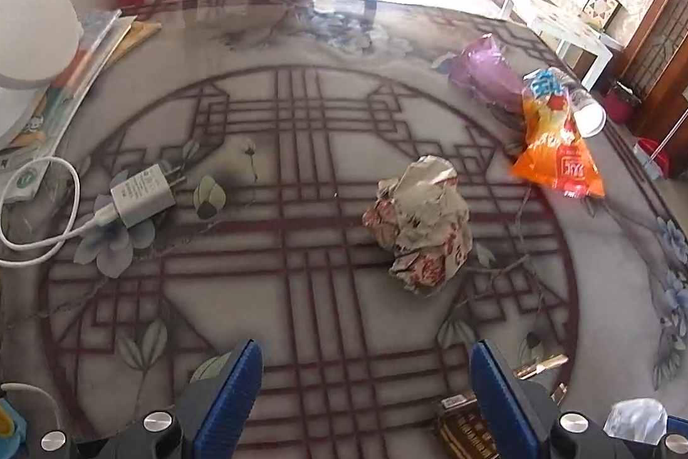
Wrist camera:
How wide is the crumpled printed paper located at [420, 226] where the fingers would close on it? Answer: roughly 6.0 centimetres
Give the depth of the crumpled printed paper located at [420, 226] relative to the camera. Answer: roughly 23.2 centimetres
The dark torn box located at [464, 433] vs the orange snack bag located at [555, 138], which is nearer the lens? Answer: the dark torn box
